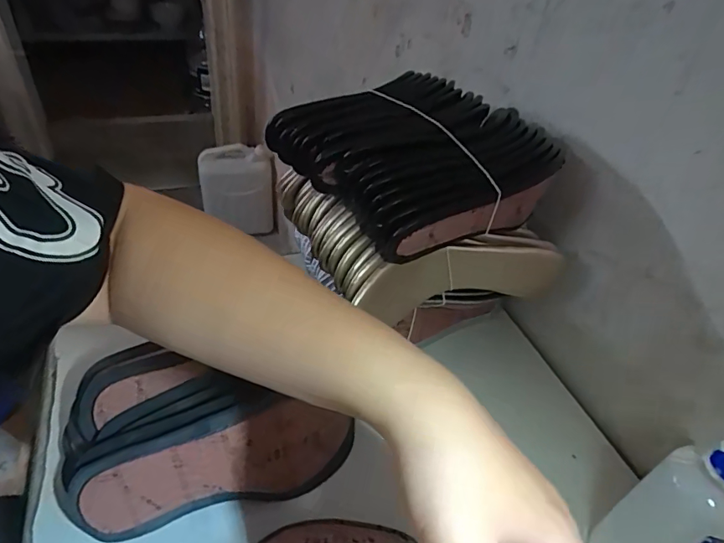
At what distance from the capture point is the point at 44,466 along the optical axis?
0.410 m

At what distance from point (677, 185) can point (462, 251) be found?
6.93 inches

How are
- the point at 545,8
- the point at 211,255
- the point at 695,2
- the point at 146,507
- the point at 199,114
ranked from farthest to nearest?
the point at 199,114 → the point at 545,8 → the point at 146,507 → the point at 695,2 → the point at 211,255

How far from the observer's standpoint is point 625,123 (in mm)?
414

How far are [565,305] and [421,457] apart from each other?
0.371m

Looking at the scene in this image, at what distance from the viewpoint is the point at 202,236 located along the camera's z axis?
286 millimetres

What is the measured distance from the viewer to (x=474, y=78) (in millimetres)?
591

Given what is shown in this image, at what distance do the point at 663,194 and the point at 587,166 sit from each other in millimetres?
83

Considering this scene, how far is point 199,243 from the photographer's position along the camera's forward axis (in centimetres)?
28.3

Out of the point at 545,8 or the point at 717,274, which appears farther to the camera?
the point at 545,8

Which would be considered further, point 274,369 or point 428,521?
point 274,369

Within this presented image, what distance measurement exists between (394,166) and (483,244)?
0.386ft

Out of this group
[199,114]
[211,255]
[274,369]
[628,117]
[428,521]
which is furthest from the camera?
[199,114]

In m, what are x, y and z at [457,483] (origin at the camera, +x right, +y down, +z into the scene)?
(0.038, 0.085, 0.189)

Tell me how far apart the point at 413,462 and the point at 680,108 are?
33.0 cm

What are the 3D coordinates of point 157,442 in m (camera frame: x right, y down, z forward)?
(-0.164, 0.136, 0.368)

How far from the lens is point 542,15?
1.525 ft

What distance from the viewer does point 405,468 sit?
0.650 ft

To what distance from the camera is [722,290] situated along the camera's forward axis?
36.4 centimetres

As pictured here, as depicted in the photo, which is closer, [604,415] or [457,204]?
[457,204]

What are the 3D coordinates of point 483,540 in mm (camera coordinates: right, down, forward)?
(46, 103, 181)

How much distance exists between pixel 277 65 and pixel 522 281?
1.176 m

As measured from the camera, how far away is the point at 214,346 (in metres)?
0.267
